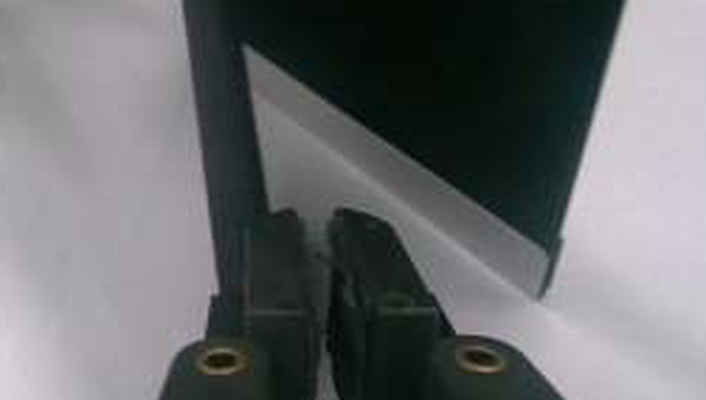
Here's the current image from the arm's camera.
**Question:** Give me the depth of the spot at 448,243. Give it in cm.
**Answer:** roughly 18.6 cm

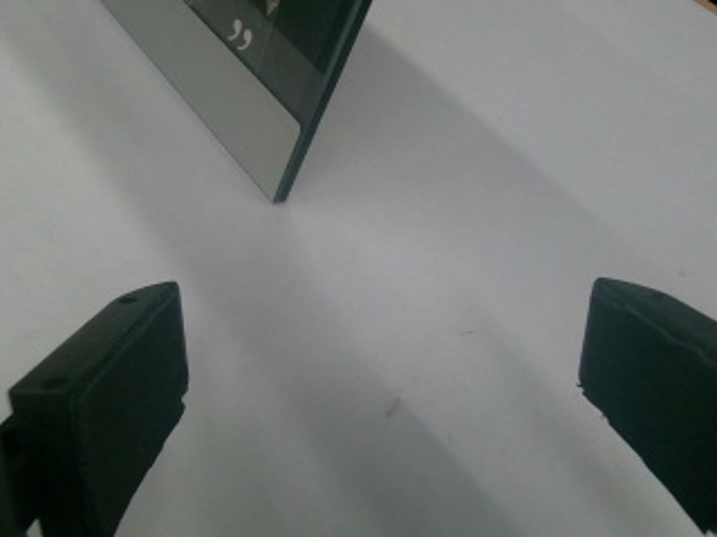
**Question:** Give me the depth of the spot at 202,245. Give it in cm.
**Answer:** roughly 13.7 cm

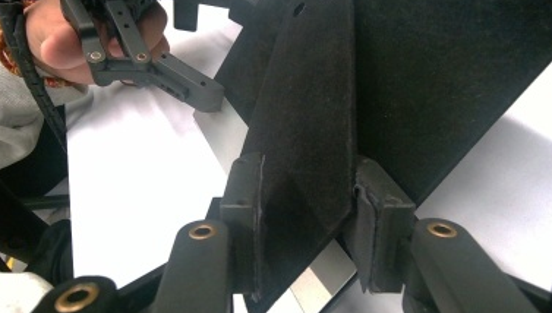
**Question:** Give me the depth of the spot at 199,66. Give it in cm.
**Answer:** roughly 26.4 cm

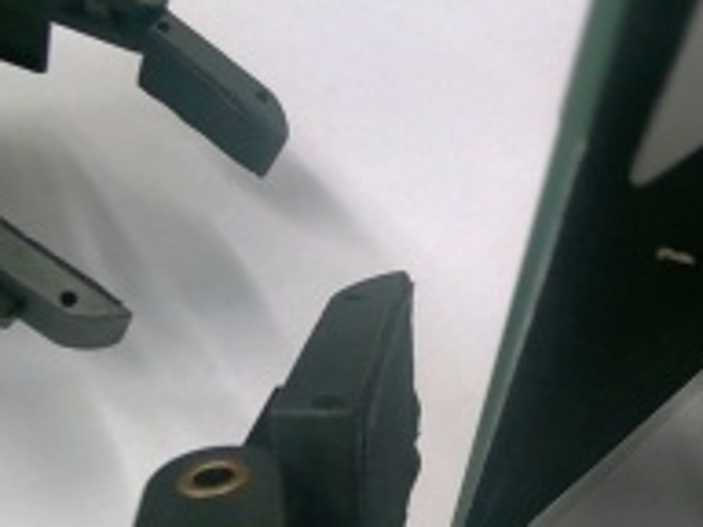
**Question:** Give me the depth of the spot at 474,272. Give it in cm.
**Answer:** roughly 21.7 cm

